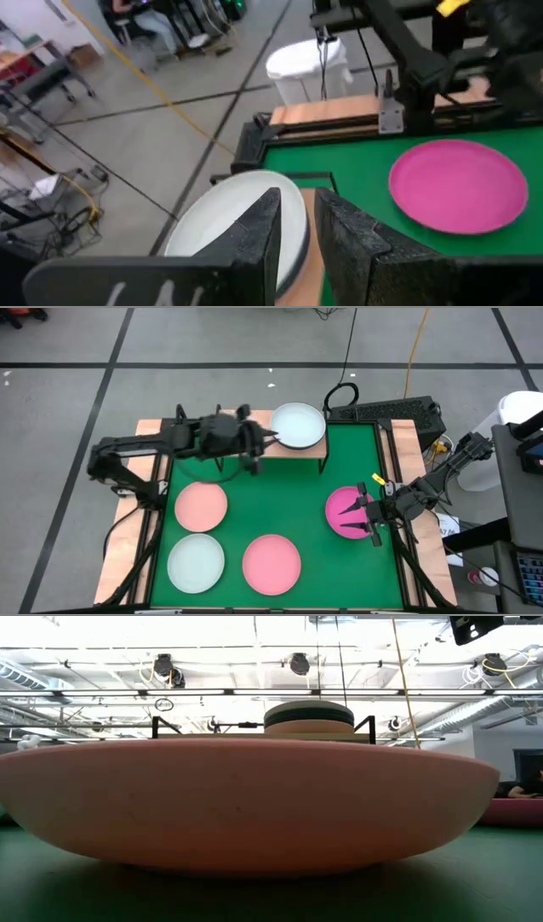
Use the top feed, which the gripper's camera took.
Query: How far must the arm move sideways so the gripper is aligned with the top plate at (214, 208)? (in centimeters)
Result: left by 9.2
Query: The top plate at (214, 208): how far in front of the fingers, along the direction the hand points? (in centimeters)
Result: 22.8
